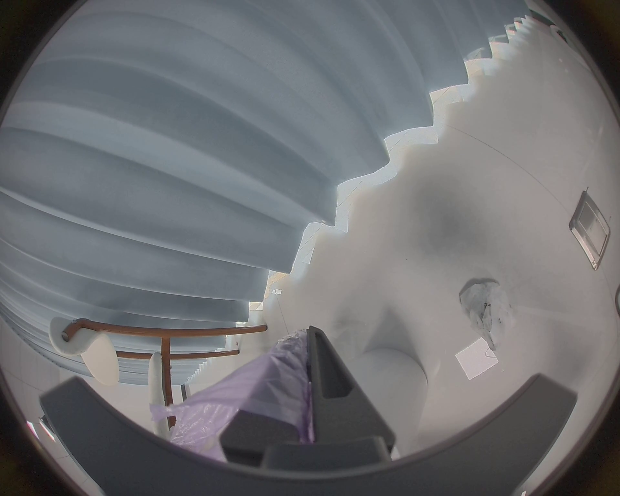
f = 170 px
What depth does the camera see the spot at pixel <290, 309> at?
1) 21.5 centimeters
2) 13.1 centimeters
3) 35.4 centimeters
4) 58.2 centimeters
4
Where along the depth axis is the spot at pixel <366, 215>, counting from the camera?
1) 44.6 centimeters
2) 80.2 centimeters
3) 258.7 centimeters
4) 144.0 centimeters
1
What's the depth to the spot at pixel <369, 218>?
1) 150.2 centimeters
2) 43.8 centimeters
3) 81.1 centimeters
2
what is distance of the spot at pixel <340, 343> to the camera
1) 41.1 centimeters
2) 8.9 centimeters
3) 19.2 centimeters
1
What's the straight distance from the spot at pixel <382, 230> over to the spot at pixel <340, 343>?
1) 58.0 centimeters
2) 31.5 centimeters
2
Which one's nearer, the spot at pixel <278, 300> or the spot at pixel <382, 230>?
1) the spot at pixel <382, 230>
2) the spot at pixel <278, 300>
1
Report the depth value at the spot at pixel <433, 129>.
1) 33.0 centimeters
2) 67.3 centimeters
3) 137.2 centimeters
1
